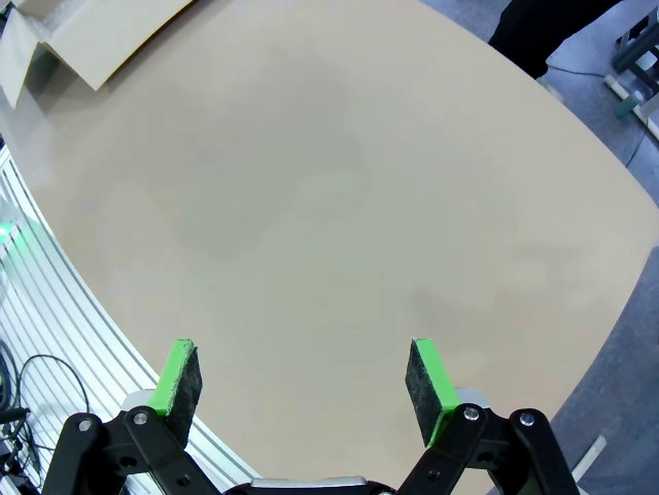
What is the range offset of the spot at (583, 67) behind the spot at (207, 208) in cm? Leave out the unit. Answer: 92.8
In this picture, how far from the camera is the spot at (258, 399) in cm? Leave out the unit. Answer: 38.1
how far away is the spot at (154, 130) from the camera in this shot
Measure in cm. Leave out the unit. Answer: 42.6
Camera-to-spot at (454, 53) range in cm? Leave out the unit. Answer: 42.8
The spot at (341, 432) vs the spot at (423, 43): is the first one nearer the camera? Answer: yes
